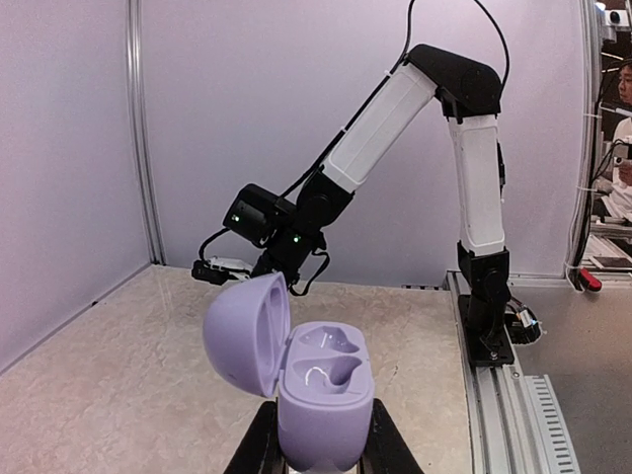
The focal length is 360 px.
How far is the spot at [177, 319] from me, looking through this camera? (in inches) 23.9in
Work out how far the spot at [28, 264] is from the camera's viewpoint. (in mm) 521mm
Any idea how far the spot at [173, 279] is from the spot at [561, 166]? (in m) 0.876m
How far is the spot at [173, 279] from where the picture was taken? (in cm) 76.5cm
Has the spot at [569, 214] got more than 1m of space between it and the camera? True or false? false
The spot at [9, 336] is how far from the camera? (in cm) 46.8cm
